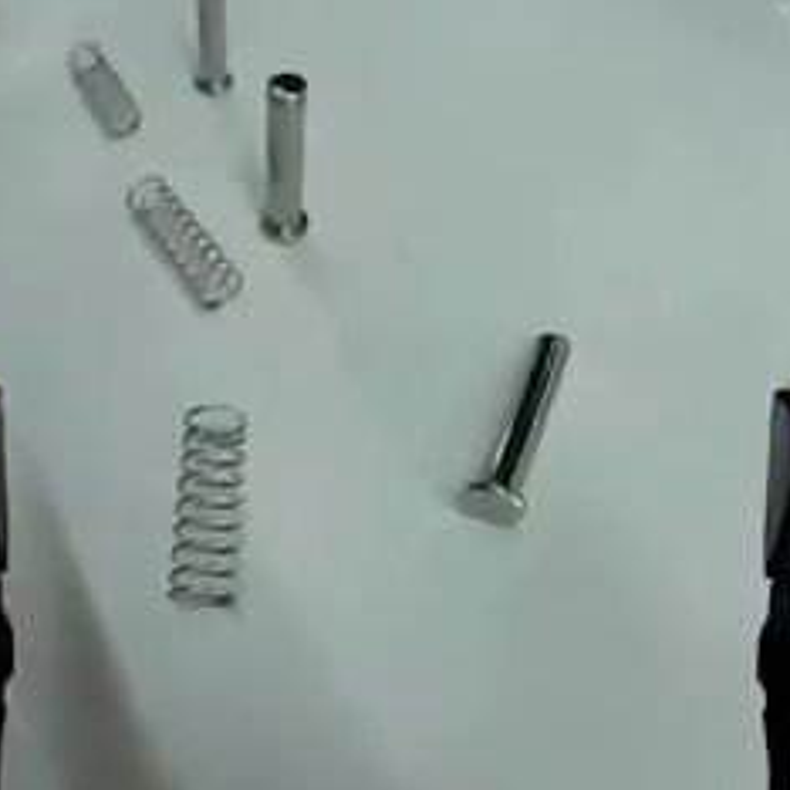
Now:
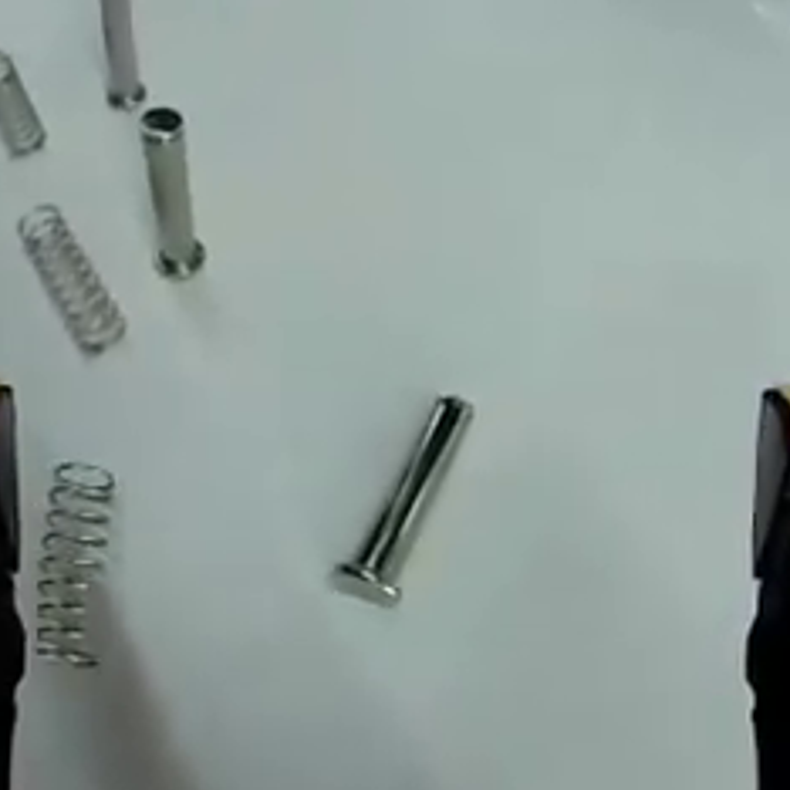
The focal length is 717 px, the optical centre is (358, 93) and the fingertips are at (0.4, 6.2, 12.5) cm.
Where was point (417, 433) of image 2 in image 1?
[521, 366]
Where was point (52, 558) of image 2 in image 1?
[187, 498]
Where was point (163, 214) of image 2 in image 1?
[277, 177]
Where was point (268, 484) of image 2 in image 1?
[388, 419]
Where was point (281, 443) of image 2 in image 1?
[397, 383]
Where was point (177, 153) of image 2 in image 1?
[298, 116]
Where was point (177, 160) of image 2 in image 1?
[298, 123]
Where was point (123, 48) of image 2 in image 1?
[214, 36]
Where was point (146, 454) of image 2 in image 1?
[269, 398]
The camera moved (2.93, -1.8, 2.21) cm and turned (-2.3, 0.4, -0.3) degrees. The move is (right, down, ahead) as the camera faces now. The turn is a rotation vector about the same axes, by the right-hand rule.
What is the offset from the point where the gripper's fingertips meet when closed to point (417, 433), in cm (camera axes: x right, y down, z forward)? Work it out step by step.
In image 1: (521, 366)
Lens distortion: too large to triangulate
Depth ≈ 17.7 cm
Right of the camera ≈ 1.6 cm
Down from the camera ≈ 9.2 cm
From the fingertips = (right, down, depth) − fingertips = (1.6, 9.2, 17.7) − (0.4, 6.2, 12.5) = (1.2, 3.0, 5.2) cm
Between the fingers? no
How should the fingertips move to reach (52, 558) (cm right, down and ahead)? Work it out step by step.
In image 1: (187, 498)
Lens distortion: too large to triangulate
Depth ≈ 13.6 cm
Right of the camera ≈ -7.5 cm
Down from the camera ≈ 11.4 cm
From the fingertips = (right, down, depth) − fingertips = (-7.5, 11.4, 13.6) − (0.4, 6.2, 12.5) = (-7.9, 5.2, 1.1) cm
Between the fingers? no
